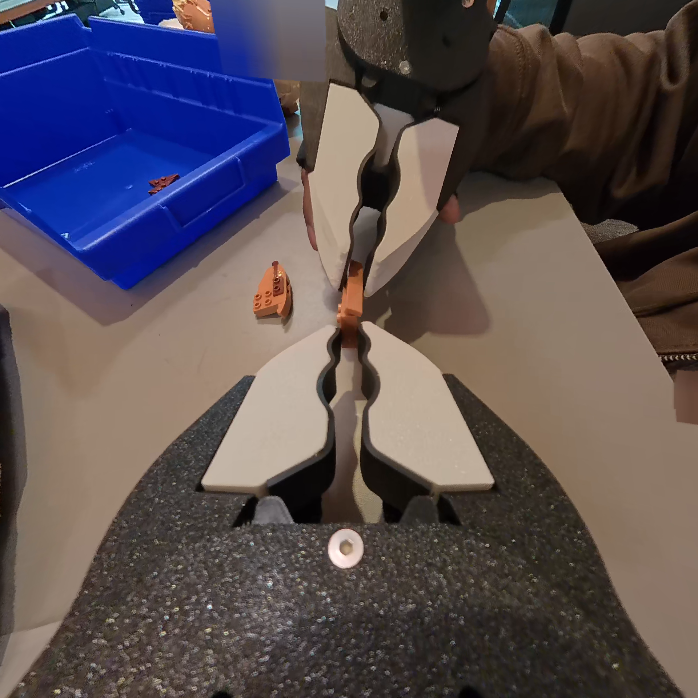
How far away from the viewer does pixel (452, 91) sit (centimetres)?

The depth is 13.9 cm.

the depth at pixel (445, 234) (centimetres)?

Close to 25.2 cm.

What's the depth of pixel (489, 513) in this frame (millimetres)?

Pixel (489, 513) sits about 58 mm away.

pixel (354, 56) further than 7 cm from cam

yep

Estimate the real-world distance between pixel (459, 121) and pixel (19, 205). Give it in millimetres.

Somewhere around 236 mm.

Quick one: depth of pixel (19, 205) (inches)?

Approximately 6.3 in.

